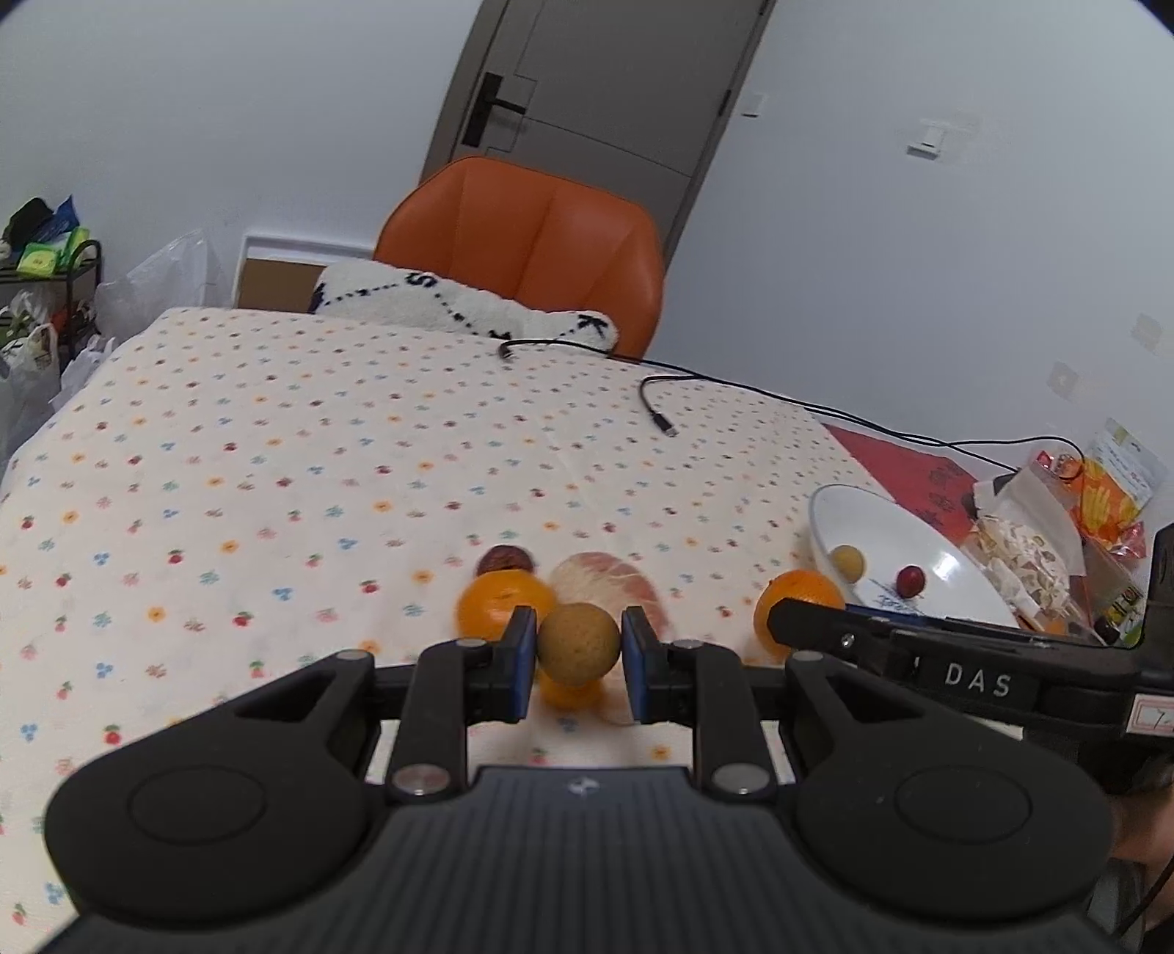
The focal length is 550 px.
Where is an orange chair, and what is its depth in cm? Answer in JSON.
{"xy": [536, 235], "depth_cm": 85.7}
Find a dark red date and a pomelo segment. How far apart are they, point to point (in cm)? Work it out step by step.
Dark red date: pixel (505, 558), depth ≈ 22.7 cm
Pomelo segment: pixel (617, 584), depth ≈ 24.3 cm
Gap across the image ≈ 5.0 cm
Depth gap = 24.3 − 22.7 = 1.6 cm
Distance = √(gap across the image² + depth gap²) = √(5.0² + 1.6²) = 5.2 cm
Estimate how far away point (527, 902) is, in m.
0.041
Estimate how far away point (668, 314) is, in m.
1.759
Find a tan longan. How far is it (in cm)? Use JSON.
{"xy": [580, 639], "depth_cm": 14.1}
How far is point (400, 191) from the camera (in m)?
1.357
